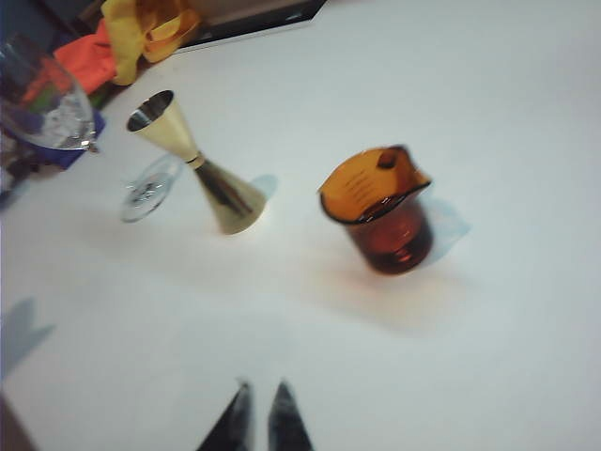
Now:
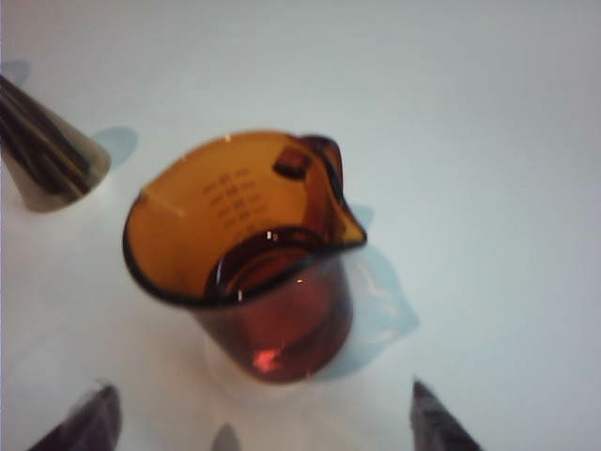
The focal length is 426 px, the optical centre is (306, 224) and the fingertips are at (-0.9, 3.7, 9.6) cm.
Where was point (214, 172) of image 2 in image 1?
[350, 174]
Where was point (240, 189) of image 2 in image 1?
[361, 181]
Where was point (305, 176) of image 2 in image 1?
[394, 165]
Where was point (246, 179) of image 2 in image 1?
[364, 176]
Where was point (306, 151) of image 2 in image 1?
[394, 152]
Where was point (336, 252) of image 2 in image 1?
[418, 190]
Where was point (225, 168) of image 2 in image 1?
[354, 172]
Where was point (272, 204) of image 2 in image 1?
[378, 185]
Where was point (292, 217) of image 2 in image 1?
[389, 190]
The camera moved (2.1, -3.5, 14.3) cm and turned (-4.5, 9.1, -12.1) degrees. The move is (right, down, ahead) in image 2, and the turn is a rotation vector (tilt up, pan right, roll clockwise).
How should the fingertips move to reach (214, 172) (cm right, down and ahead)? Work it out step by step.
Same point in image 1: (350, 174)
Lens distortion: small
With the camera's turn undone = (350, 174) rotated by (4.5, -9.1, 12.1) degrees = (296, 144)
Disparity in x = 296 − 214 = 82 px
Pixels from centre = 296 − 306 = -10 px
Depth = (focal length × move right − pixels from centre × move ahead) / disparity = (426 × 2.1 − (-10) × 14.3) / 82 = (894.6 − (-143)) / 82 = 1037.6 / 82 = 12.7 cm
Right of the camera = (x − centre x) × depth / focal length = (214 − 306) × 12.7 / 426 = -2.7 cm
Down from the camera = (y − centre y) × depth / focal length = (172 − 224) × 12.7 / 426 = -1.6 cm
Offset = (right, down, depth) − fingertips = (-2.7, -1.6, 12.7) − (-0.9, 3.7, 9.6) = (-1.8, -5.3, 3.1) cm
Between the fingers? no
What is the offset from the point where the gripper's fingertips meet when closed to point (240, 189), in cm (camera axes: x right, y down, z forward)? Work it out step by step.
Same point in image 1: (361, 181)
Lens distortion: small
With the camera's turn undone = (361, 181) rotated by (4.5, -9.1, 12.1) degrees = (305, 153)
Disparity in x = 305 − 240 = 65 px
Pixels from centre = 305 − 306 = -1 px
Depth = (focal length × move right − pixels from centre × move ahead) / disparity = (426 × 2.1 − (-1) × 14.3) / 65 = (894.6 − (-14.3)) / 65 = 908.9 / 65 = 14.0 cm
Right of the camera = (x − centre x) × depth / focal length = (240 − 306) × 14.0 / 426 = -2.2 cm
Down from the camera = (y − centre y) × depth / focal length = (189 − 224) × 14.0 / 426 = -1.2 cm
Offset = (right, down, depth) − fingertips = (-2.2, -1.2, 14.0) − (-0.9, 3.7, 9.6) = (-1.3, -4.9, 4.4) cm
Between the fingers? no
